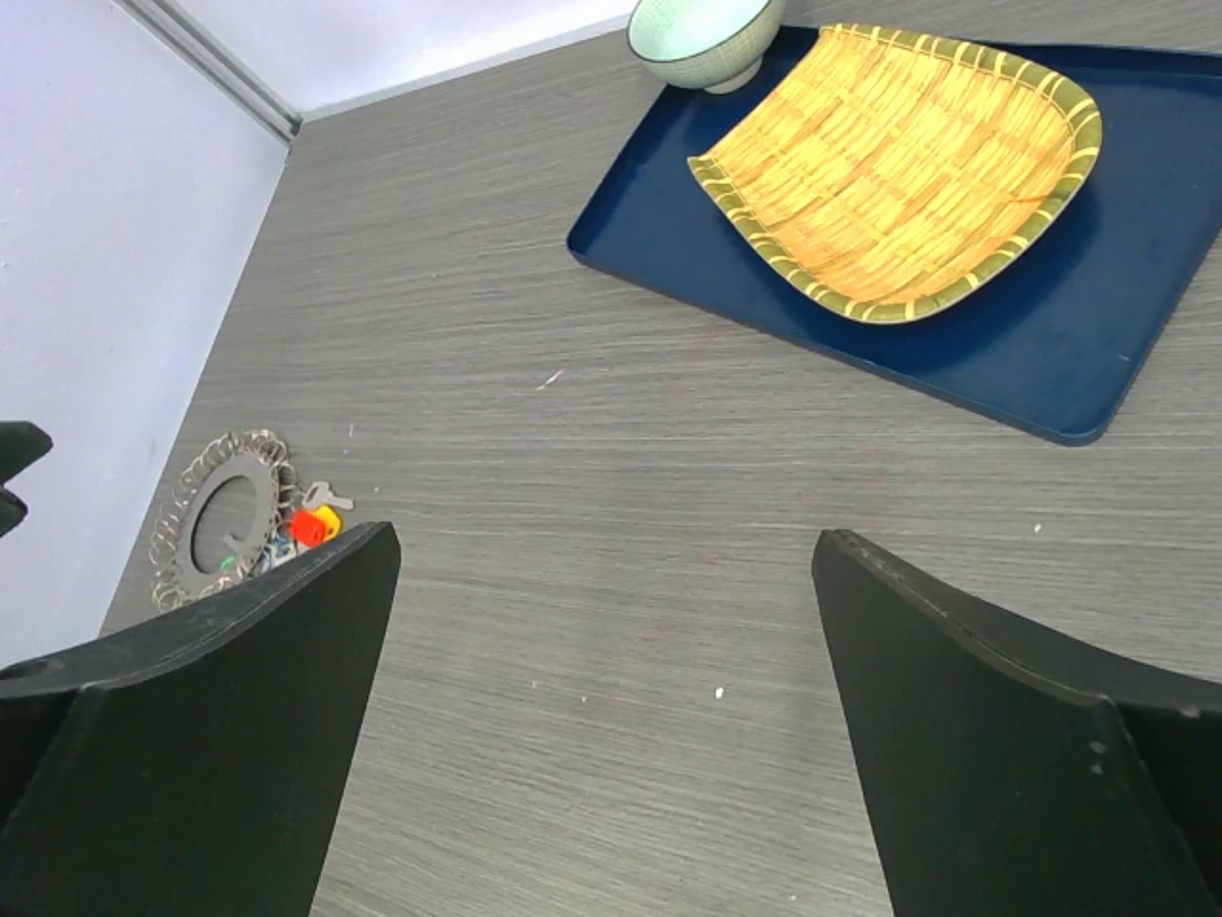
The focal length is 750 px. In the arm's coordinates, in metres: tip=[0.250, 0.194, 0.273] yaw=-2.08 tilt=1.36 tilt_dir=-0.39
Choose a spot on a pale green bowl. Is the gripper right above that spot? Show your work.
Pale green bowl: pixel (739, 33)
Going straight down, the gripper lands at: (870, 705)
Error right in the picture ≈ -0.006 m
Error up in the picture ≈ 0.395 m
Picture right, in the arm's axes = (cos(yaw), sin(yaw)) = (cos(-2.08), sin(-2.08)) = (-0.487, -0.873)
Picture up, in the arm's axes = (-sin(yaw), cos(yaw)) = (0.873, -0.487)
Move = error right × picture right + error up × picture up = -0.006 × (-0.487, -0.873) + 0.395 × (0.873, -0.487) = (0.348, -0.187) m
Goal = tip + move = (0.250, 0.194) + (0.348, -0.187) = (0.598, 0.007) m
Distance to move = √(0.348² + (-0.187)²) = 0.395 m
Lined up (within 0.02 m)? 0.395 ≥ 0.02, so no
